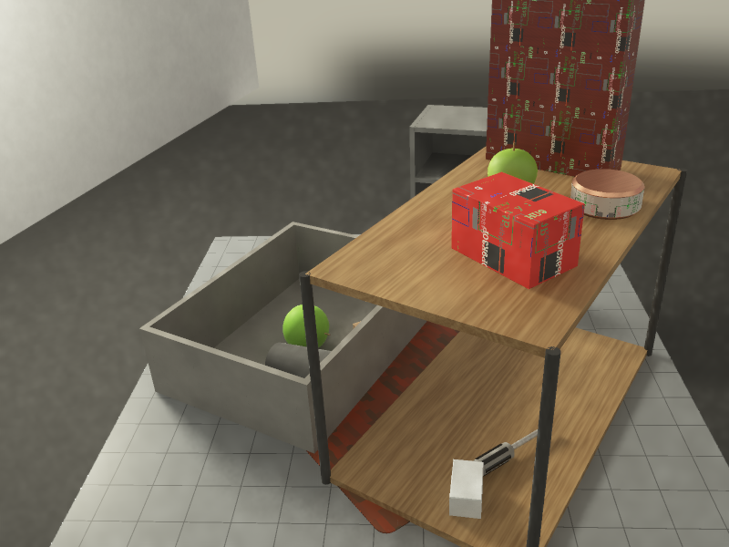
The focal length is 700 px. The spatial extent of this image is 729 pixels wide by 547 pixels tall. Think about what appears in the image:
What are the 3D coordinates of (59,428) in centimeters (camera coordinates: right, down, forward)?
(-101.2, 51.6, 231.4)

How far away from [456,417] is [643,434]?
257mm

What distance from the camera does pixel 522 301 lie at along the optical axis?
0.69m

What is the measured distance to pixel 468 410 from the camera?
1010mm

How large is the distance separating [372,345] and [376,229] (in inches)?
10.18

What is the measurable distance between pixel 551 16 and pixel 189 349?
0.67 meters

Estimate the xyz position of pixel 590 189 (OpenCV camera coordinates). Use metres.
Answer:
(0.271, -0.101, 0.839)

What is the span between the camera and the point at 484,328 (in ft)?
2.15

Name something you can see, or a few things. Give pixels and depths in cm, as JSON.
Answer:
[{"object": "screwdriver", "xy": [501, 453], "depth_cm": 90.3}, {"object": "block", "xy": [467, 489], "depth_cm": 84.1}, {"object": "box", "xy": [517, 228], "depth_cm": 69.7}, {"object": "can", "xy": [608, 193], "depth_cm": 82.7}]

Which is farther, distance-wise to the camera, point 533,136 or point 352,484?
point 533,136

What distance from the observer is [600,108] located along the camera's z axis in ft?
2.96

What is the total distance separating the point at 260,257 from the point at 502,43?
1.838 feet

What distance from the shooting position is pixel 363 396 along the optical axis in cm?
106.3

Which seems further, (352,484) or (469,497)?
(352,484)

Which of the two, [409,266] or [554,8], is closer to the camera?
[409,266]

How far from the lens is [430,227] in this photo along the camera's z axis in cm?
84.9

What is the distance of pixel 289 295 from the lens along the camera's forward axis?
4.343 ft

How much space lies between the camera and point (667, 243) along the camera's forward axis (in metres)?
1.02
